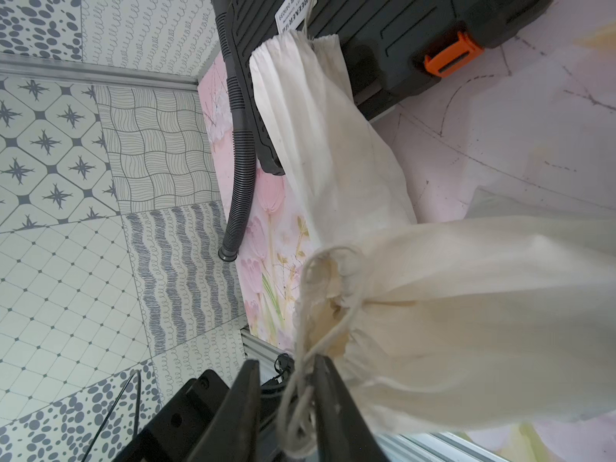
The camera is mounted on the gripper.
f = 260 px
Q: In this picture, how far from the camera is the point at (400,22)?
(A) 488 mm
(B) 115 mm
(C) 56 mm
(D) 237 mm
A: D
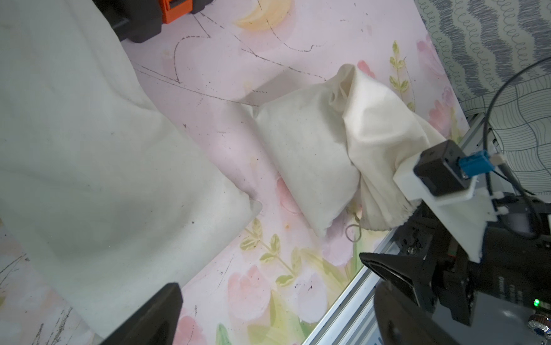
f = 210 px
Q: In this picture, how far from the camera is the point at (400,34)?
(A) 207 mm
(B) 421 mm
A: B
